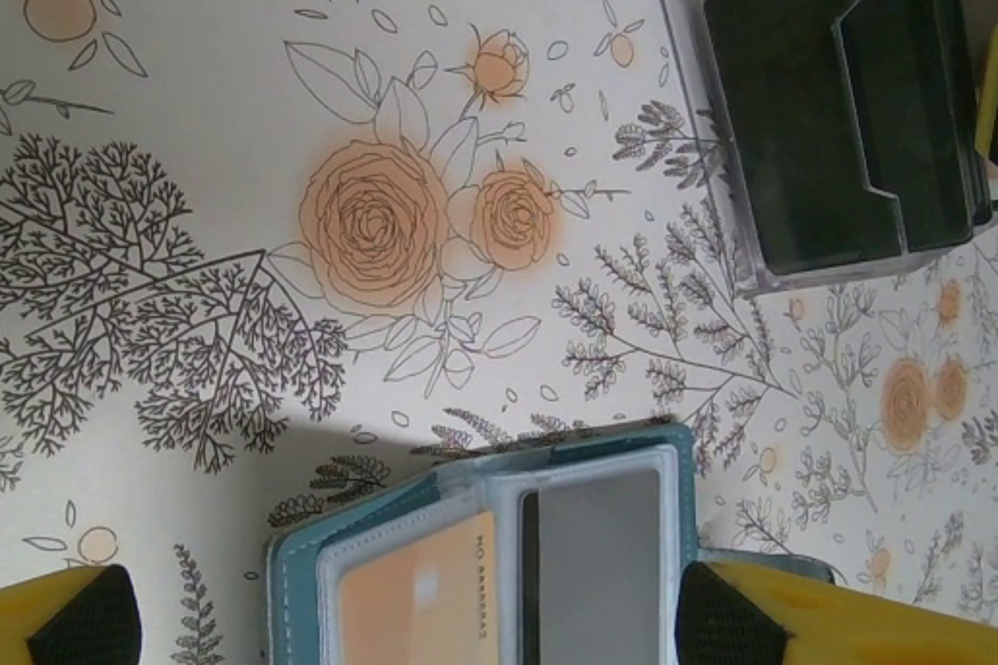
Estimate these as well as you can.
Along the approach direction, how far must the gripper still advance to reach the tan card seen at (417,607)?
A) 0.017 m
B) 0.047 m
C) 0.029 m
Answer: B
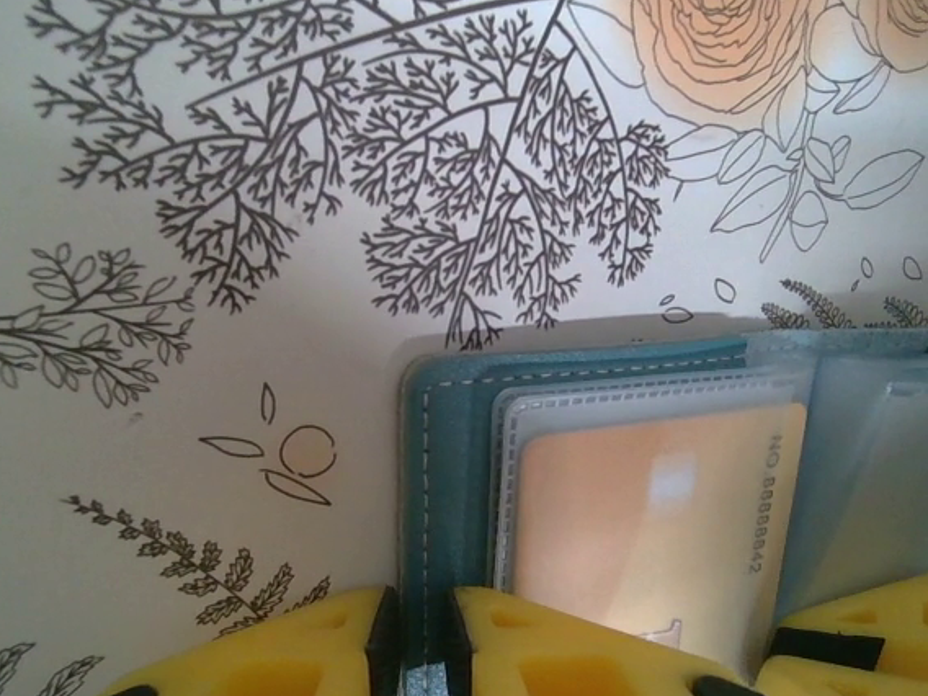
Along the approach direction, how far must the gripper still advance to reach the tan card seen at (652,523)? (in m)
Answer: 0.010 m
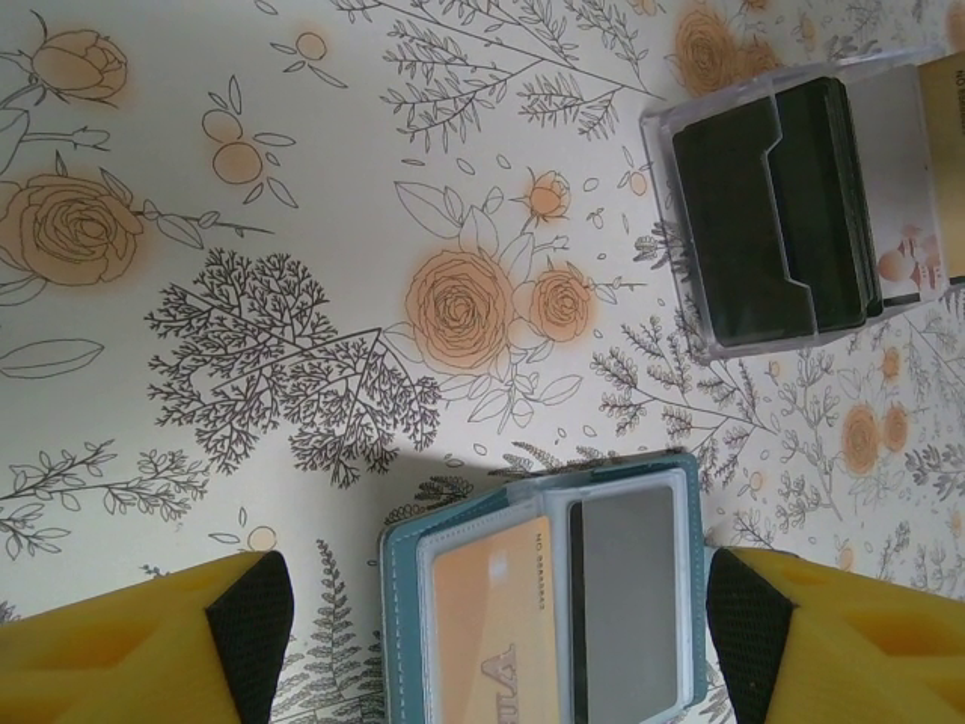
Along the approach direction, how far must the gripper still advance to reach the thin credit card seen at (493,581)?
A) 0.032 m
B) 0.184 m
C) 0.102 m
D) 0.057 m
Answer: D
